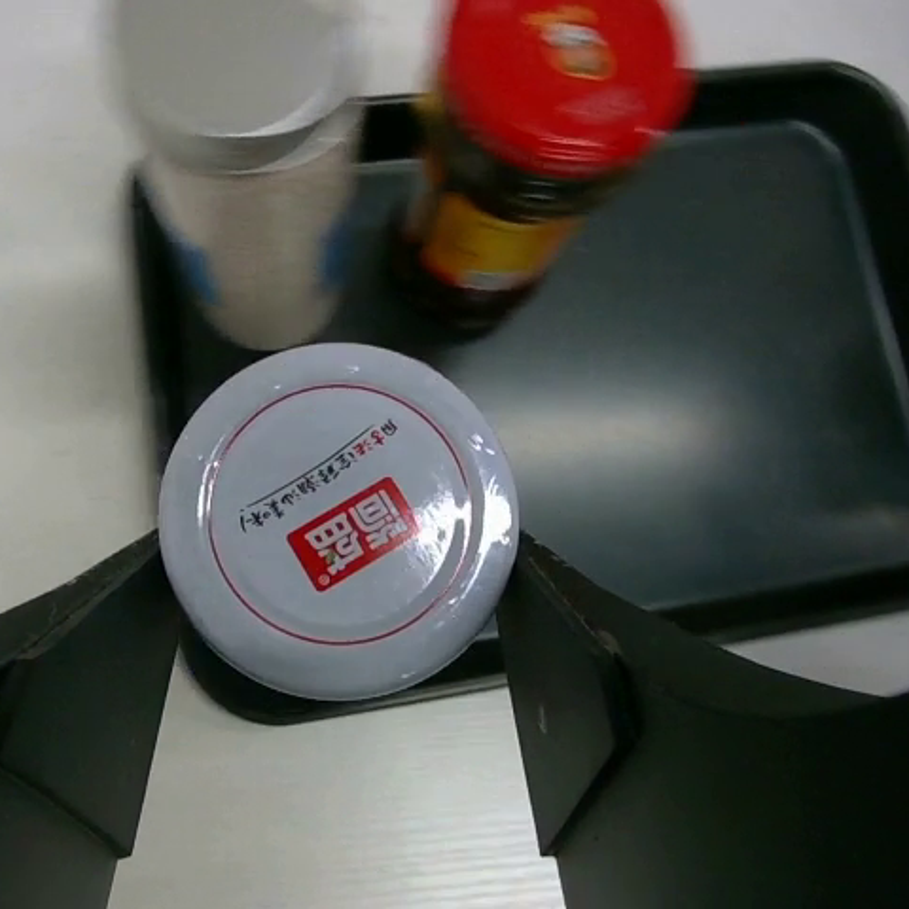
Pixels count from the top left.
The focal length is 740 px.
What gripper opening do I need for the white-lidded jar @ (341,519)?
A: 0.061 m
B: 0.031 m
A
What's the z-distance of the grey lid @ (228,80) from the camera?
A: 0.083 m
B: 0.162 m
B
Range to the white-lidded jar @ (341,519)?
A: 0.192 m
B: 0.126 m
B
